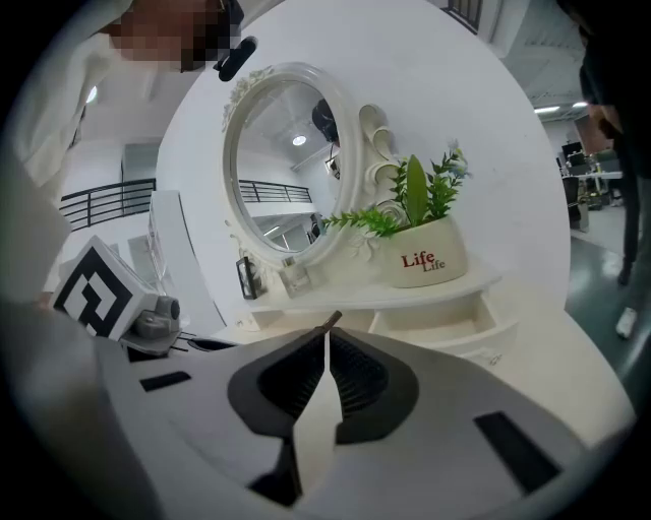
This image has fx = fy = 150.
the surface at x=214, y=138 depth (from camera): 52.0 cm
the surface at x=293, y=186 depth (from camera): 43.3 cm
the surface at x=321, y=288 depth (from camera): 36.5 cm
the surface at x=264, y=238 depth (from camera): 52.1 cm
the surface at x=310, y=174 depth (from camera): 39.3 cm
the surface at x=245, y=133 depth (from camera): 46.0 cm
